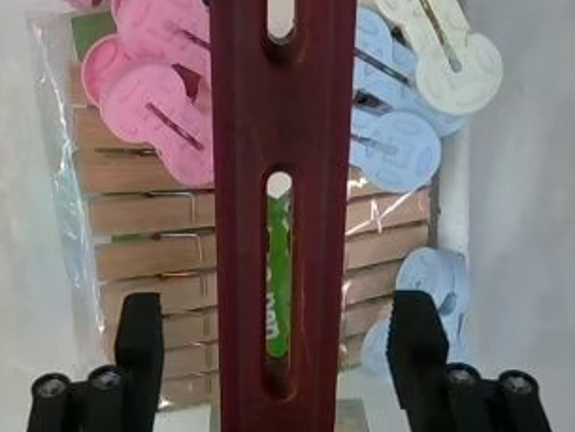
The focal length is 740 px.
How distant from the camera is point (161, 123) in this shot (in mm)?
233

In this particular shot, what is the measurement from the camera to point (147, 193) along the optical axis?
25.9 cm

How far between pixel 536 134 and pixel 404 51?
3.00 inches

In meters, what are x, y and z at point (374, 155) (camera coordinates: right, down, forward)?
(0.027, -0.019, 0.240)

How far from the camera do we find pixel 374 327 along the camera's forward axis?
279 millimetres

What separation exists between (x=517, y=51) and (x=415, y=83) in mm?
58

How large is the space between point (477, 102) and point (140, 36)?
4.20 inches

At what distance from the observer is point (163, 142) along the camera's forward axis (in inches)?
9.30

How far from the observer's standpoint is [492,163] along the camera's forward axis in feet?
0.955

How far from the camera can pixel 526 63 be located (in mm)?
273

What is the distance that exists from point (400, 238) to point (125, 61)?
11.8 centimetres

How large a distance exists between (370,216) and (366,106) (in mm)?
47

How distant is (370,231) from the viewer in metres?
0.269

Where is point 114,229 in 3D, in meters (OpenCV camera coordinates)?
(-0.061, 0.005, 0.258)

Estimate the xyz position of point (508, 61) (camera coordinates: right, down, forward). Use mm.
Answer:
(78, -55, 274)

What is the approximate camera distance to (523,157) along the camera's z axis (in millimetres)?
289

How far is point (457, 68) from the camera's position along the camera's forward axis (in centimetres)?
23.7
